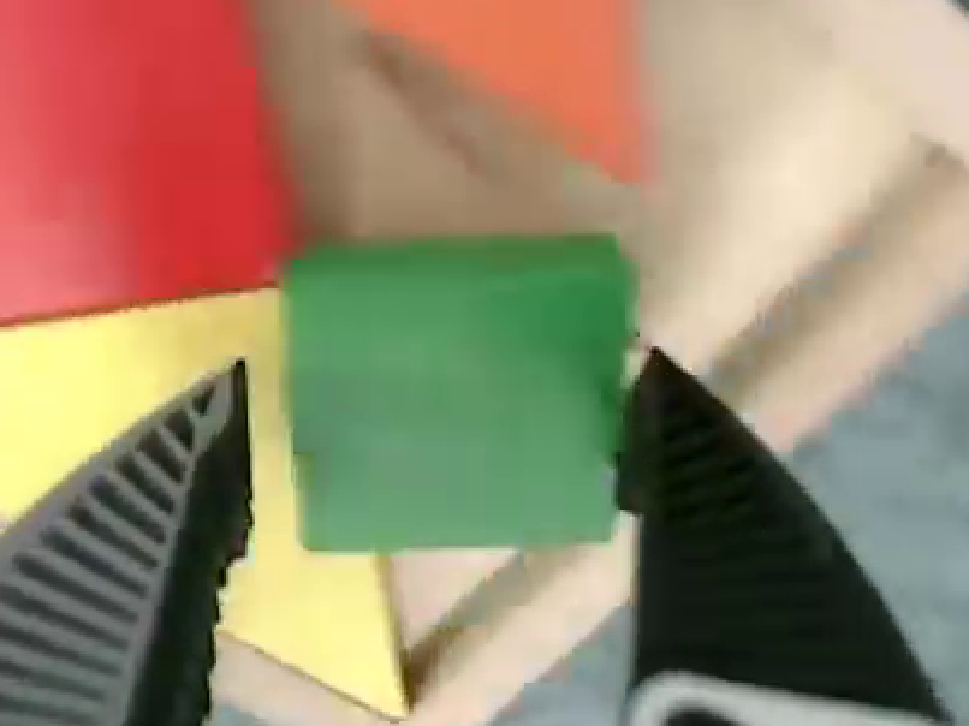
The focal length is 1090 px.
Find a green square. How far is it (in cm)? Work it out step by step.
Pixel: (453, 361)
Edge pixels: (289, 401), (621, 387)
Span in the image = sqrt((621 - 289)^2 + (401 - 387)^2) = 332 px
True span ≈ 3.7 cm
Depth = focal length * true span / span in the image = 1090 * 3.7 / 332 = 12.1 cm
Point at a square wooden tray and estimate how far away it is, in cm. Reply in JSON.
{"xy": [859, 152], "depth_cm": 11.8}
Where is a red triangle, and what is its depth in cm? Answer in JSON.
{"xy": [37, 145], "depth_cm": 11.2}
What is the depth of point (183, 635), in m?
0.097
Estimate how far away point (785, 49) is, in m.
0.114
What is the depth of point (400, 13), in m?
0.107
